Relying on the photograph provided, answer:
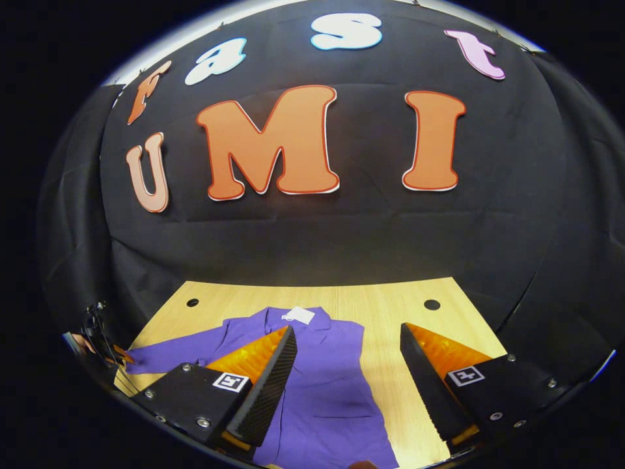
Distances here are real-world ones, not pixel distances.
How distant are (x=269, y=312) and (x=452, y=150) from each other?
732 millimetres

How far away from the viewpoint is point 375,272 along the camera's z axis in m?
0.675

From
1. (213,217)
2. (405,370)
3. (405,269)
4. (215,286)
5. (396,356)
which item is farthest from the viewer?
(215,286)

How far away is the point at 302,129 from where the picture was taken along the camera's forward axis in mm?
416

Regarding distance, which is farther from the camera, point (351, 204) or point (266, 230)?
point (266, 230)

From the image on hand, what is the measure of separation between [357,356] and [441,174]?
0.549 metres

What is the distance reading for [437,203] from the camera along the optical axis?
0.490 meters

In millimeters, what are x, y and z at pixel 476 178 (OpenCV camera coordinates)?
(438, -180, 426)

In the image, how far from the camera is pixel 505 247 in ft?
1.663

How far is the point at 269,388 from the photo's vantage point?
78 mm

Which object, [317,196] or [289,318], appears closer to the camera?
[317,196]

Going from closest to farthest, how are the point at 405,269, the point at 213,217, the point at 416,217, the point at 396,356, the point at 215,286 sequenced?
the point at 396,356 < the point at 416,217 < the point at 213,217 < the point at 405,269 < the point at 215,286

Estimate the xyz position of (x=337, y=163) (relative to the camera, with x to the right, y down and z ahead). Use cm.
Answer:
(5.4, -18.6, 45.8)

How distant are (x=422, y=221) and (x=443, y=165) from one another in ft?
0.626

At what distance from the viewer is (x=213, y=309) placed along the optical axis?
64.4 centimetres

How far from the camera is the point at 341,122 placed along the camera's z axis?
40.0 cm

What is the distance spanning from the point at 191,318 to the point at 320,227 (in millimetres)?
568

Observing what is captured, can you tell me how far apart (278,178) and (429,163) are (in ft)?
1.212

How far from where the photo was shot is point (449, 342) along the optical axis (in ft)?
0.301

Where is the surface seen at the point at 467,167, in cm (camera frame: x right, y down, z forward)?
(39.3, -20.5, 41.4)

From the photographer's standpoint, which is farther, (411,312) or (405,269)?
(405,269)

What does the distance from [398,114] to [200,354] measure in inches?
33.28

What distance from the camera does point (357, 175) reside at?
472mm
